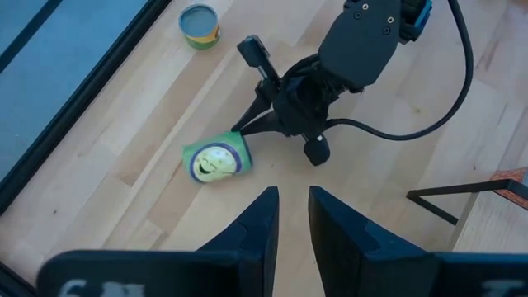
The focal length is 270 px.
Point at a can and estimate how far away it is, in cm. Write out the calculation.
Pixel: (216, 158)
Endpoints: (210, 137), (222, 178)
Apparent span = √((222 - 210)² + (178 - 137)²) = 43 px
Real span ≈ 6.0 cm
Depth = focal length · real span / apparent span = 270 · 6.0 / 43 = 37.7 cm
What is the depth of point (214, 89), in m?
0.449
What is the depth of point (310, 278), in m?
0.382
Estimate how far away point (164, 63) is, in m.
0.461
